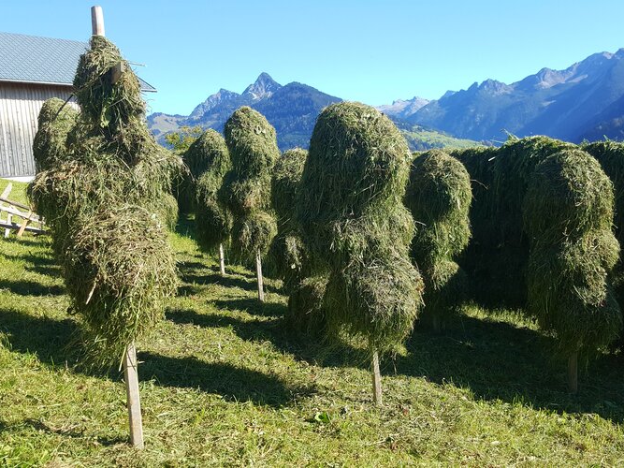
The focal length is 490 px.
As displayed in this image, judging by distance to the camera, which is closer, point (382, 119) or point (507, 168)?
point (382, 119)

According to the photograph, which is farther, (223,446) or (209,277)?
(209,277)

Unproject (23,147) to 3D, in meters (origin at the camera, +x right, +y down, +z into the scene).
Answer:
(-14.12, -4.25, 24.64)

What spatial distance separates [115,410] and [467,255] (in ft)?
28.9

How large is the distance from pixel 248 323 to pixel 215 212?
11.8 feet

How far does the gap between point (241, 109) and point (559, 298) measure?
766 centimetres

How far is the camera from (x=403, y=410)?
6.14 metres

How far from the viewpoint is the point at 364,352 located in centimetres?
642

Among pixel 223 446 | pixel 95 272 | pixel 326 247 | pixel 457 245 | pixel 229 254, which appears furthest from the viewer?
pixel 229 254

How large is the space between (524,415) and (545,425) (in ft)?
1.07

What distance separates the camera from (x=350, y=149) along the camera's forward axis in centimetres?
579

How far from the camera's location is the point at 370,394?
6.59m

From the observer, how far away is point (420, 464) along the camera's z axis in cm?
488

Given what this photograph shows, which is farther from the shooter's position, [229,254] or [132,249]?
[229,254]

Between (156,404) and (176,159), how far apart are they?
2.83 metres

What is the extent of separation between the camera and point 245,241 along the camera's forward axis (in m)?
10.5

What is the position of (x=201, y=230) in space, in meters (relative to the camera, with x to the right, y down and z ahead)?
(-2.77, -0.08, 12.42)

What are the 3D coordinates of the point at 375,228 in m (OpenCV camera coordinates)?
(0.77, -0.06, 5.82)

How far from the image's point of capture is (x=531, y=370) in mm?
8309

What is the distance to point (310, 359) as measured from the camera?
7836mm

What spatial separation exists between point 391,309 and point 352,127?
221cm

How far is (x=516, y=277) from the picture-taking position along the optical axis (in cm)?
1047

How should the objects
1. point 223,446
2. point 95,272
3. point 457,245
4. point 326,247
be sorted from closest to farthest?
point 95,272
point 223,446
point 326,247
point 457,245
